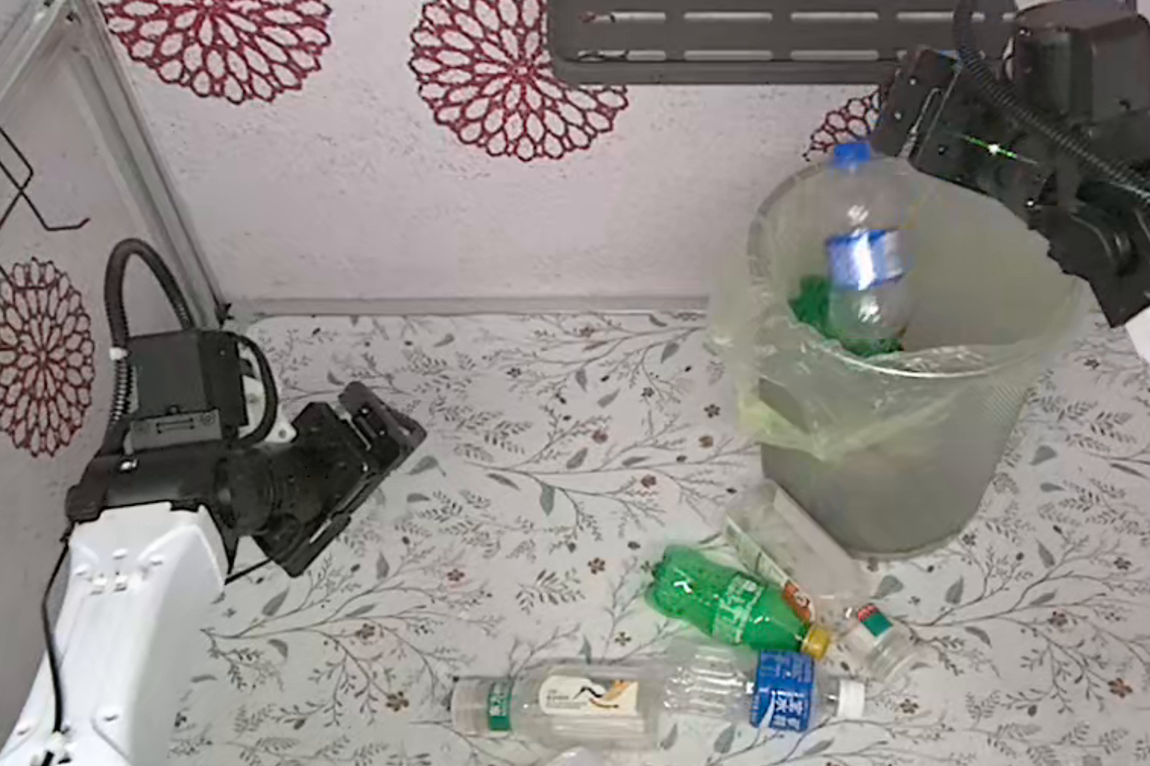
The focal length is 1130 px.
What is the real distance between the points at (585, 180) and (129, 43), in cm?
43.4
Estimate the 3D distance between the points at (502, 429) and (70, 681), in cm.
65.8
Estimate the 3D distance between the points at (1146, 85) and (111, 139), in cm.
93.9
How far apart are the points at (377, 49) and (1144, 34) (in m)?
0.736
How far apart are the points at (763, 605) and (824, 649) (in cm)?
6.2
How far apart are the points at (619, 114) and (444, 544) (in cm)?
44.5
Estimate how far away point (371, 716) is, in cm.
93.3
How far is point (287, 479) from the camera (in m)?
0.716
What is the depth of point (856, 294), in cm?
88.8
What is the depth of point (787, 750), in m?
0.919
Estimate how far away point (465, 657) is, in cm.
96.8
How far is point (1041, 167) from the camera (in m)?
0.589
